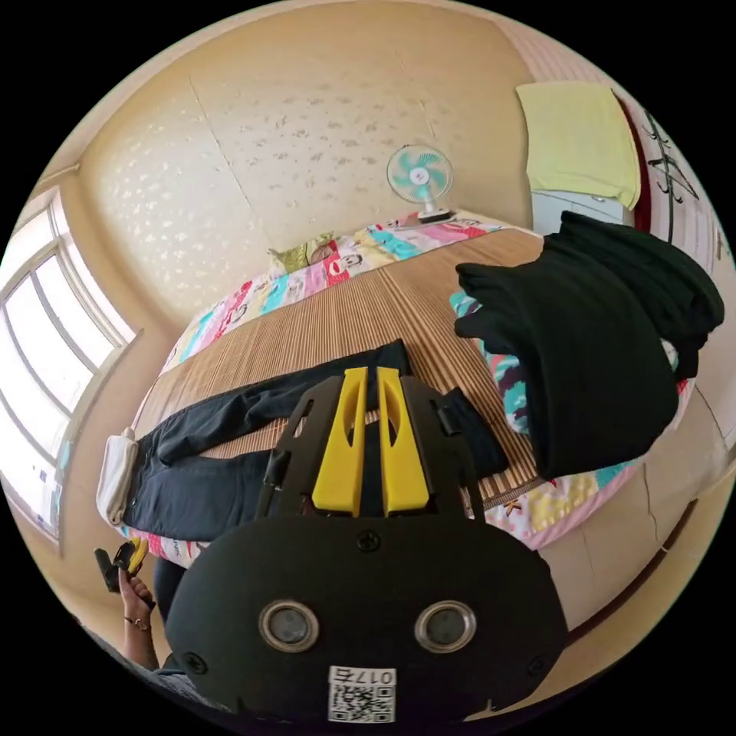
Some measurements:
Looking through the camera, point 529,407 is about 21.3cm away.
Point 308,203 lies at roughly 116.8cm from the camera.
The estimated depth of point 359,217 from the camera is 129.7cm.
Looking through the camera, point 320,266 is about 112.6cm away.
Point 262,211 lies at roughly 113.7cm from the camera.
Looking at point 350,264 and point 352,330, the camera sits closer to point 352,330.
